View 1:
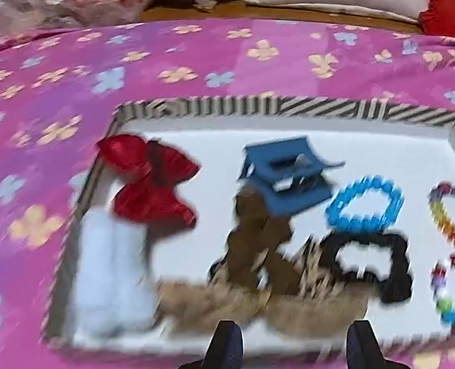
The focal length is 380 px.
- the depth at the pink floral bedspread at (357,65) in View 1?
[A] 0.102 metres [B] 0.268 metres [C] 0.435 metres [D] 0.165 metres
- C
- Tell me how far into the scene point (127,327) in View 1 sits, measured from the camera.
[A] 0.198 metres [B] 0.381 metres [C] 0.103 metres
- A
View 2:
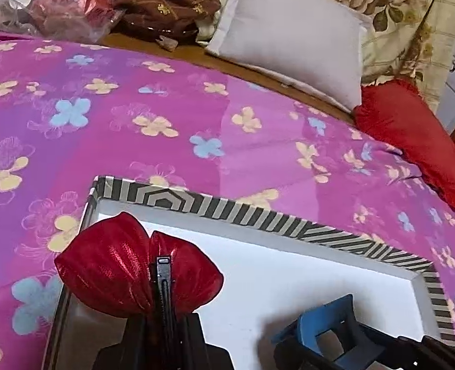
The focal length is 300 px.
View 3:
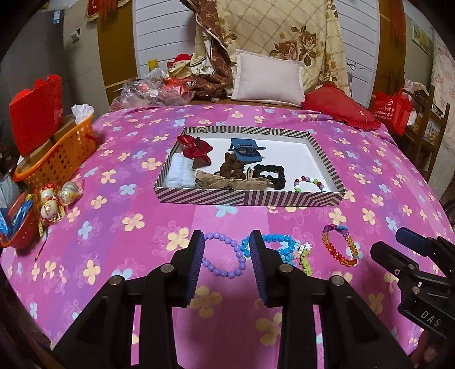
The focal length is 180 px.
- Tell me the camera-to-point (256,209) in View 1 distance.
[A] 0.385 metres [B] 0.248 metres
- B
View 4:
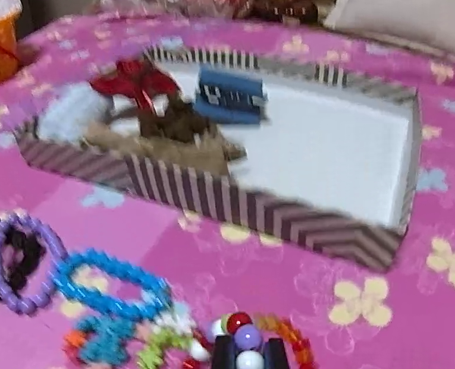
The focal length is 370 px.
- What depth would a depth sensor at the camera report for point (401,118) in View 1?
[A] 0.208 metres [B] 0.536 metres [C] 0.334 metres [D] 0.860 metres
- C
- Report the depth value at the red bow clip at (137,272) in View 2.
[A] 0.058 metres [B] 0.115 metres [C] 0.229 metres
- B
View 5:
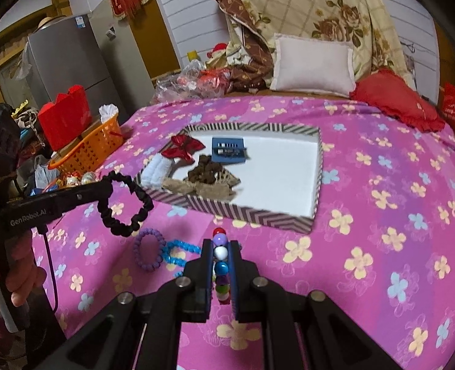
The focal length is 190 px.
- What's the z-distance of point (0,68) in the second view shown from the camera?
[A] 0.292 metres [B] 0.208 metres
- A
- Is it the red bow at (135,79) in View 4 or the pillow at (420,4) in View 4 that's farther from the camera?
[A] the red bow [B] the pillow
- B
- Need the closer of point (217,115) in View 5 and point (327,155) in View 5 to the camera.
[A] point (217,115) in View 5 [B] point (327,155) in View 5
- B
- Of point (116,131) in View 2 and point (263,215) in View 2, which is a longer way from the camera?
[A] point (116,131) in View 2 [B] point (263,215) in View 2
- A
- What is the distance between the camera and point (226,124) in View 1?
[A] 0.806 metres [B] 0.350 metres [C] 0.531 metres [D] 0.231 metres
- B
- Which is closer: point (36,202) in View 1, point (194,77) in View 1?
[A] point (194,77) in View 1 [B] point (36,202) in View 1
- B
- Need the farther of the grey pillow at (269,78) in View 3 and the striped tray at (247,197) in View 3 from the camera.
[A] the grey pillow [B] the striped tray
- A
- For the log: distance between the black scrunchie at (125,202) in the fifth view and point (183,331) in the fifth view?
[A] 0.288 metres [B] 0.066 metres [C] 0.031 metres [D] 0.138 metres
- A
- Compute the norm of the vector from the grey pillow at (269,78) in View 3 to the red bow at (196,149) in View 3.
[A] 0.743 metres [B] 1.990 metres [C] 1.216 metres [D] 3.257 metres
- A
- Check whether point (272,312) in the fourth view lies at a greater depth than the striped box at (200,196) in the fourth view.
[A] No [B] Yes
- A
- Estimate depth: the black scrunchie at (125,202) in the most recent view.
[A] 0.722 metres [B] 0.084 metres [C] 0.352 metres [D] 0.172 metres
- C
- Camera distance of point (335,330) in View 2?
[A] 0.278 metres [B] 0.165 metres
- B
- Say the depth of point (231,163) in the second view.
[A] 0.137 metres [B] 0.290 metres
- B
